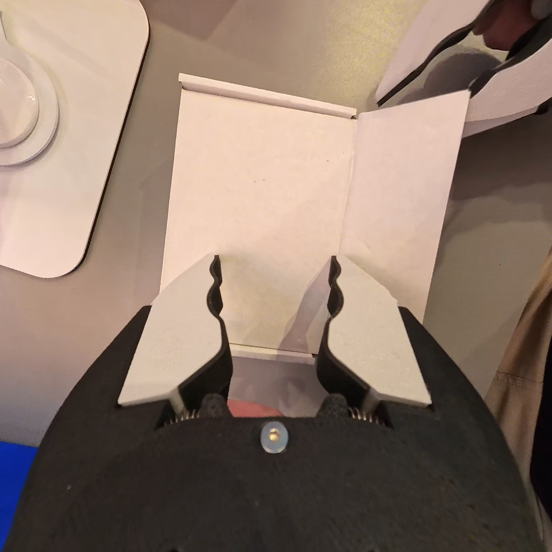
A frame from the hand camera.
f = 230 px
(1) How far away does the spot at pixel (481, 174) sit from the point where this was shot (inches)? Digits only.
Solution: 7.7
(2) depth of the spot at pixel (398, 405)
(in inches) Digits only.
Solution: 2.3
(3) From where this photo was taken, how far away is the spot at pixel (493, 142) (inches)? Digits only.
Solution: 7.6
